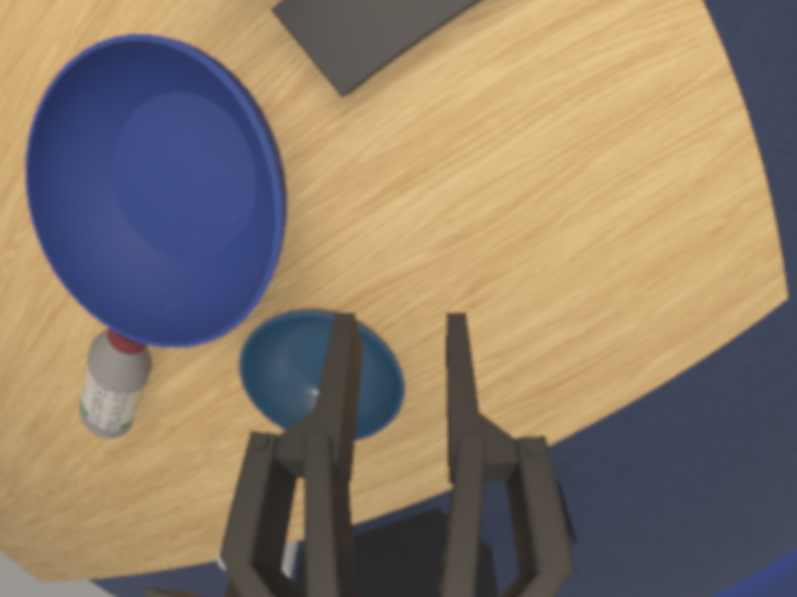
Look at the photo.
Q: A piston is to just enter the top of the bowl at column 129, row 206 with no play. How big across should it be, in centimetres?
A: 15.7 cm
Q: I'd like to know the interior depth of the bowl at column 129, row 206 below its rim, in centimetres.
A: 5.1 cm
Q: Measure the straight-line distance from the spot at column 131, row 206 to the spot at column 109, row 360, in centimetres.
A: 10.3 cm
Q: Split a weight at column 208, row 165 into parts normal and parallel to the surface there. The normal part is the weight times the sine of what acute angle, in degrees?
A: 90°
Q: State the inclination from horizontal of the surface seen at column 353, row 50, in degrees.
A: 0°
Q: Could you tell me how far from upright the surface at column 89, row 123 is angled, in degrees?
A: 39°
